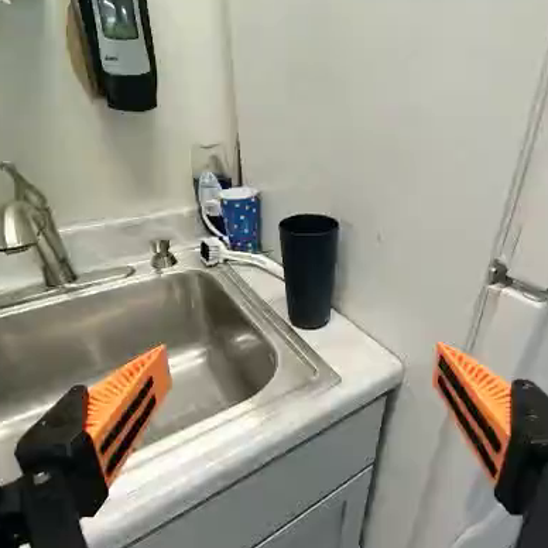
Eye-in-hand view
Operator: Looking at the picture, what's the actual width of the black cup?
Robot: Approx. 2.9 inches.
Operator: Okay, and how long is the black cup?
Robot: Approx. 7.1 inches.
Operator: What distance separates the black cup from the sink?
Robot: Approx. 17.5 inches.
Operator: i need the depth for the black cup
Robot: Approx. 18.9 inches.
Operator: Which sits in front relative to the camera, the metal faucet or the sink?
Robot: The metal faucet.
